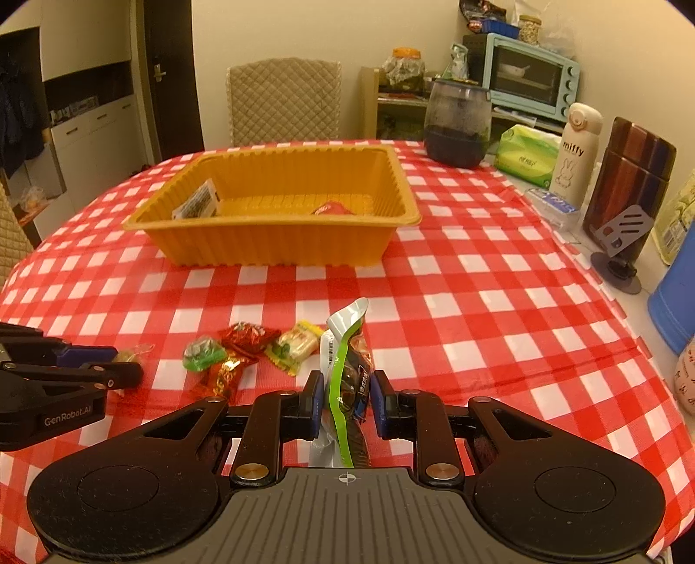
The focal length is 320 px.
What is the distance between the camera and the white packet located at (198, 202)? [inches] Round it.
13 inches
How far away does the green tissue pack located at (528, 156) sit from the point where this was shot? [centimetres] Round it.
51 centimetres
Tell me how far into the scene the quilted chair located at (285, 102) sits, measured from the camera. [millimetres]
1037 millimetres
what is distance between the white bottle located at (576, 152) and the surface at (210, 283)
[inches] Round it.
21 inches
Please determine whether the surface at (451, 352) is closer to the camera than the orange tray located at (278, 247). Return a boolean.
True
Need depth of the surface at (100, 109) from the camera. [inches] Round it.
66 inches
